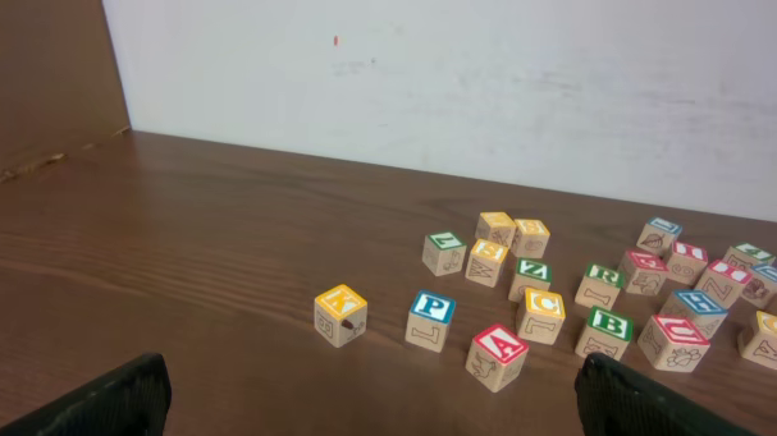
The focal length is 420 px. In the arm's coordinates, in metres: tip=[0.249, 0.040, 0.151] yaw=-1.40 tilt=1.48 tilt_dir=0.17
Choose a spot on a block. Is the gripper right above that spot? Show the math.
Block: at (497, 357)
Going straight down, the gripper lands: below the image
Gap right in the image ≈ 0.097 m
Gap up in the image ≈ 0.132 m
Image right, in the arm's axes = (cos(yaw), sin(yaw)) = (cos(-1.40), sin(-1.40)) = (0.170, -0.985)
Image up, in the arm's axes = (-sin(yaw), cos(yaw)) = (0.985, 0.170)
Move = gap right × image right + gap up × image up = 0.097 × (0.170, -0.985) + 0.132 × (0.985, 0.170) = (0.147, -0.073) m
Target = tip + move = (0.249, 0.040) + (0.147, -0.073) = (0.396, -0.033) m
Distance to move = √(0.147² + (-0.073)²) = 0.164 m
Lined up (within 0.02 m)? 0.164 ≥ 0.02, so no
